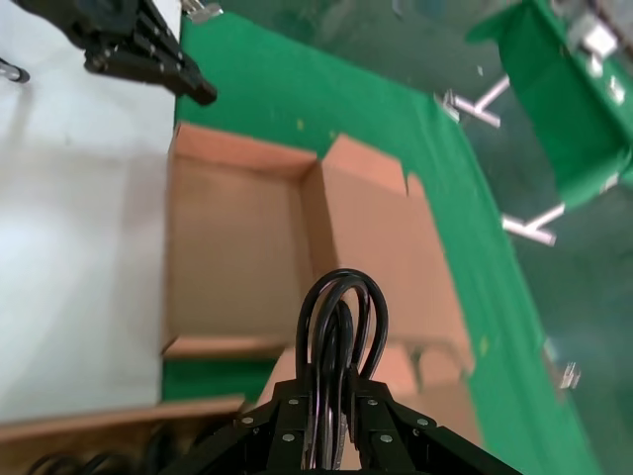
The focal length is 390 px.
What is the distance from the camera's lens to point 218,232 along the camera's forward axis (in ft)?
1.436

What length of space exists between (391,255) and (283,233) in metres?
0.142

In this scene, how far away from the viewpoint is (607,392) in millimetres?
1721

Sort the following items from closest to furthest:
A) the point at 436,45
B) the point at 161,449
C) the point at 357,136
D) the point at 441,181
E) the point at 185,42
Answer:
the point at 161,449 < the point at 185,42 < the point at 357,136 < the point at 441,181 < the point at 436,45

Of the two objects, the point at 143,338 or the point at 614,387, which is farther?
the point at 614,387

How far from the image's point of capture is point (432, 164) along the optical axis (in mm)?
722

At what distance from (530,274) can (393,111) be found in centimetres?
153.4

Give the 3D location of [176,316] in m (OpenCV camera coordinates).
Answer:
(-0.137, 0.074, 0.374)

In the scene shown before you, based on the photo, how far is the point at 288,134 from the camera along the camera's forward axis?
575mm

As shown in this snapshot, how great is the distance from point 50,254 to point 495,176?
7.636 feet

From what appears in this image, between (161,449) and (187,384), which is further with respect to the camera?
(187,384)

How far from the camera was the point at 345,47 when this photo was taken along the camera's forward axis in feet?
8.068

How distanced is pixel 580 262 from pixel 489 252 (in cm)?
193.3

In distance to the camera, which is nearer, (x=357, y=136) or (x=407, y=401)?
(x=407, y=401)

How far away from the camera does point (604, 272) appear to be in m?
2.261

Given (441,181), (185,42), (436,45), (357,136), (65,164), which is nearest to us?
(65,164)

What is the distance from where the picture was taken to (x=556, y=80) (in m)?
1.809

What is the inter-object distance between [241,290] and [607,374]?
2.062 m

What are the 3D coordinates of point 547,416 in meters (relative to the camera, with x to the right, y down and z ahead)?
(0.325, 0.250, 0.543)

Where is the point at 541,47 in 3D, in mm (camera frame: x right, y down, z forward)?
(1125, -972, 1933)

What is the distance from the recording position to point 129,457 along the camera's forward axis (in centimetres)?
29.1

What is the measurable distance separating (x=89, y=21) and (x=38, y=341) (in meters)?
0.253

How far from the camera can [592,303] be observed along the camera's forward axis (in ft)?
6.696
